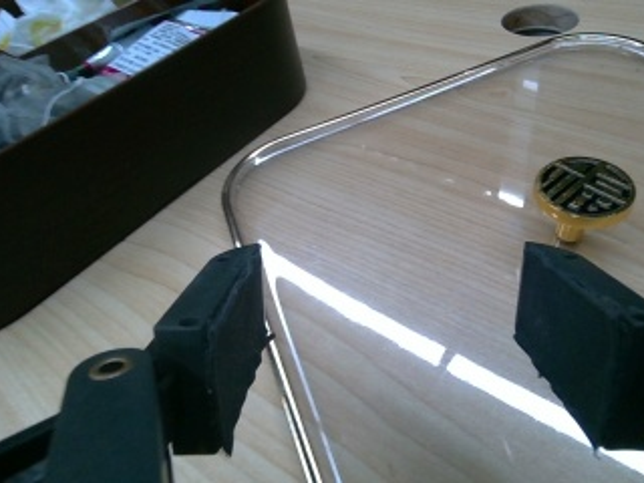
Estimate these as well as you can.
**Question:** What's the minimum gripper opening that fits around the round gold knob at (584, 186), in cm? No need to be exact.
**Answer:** ~3cm

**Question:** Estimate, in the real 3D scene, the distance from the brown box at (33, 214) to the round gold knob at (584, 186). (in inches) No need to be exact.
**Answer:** ~8in

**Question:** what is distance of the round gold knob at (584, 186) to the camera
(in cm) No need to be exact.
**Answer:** ~15cm

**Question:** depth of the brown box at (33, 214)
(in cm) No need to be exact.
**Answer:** ~18cm

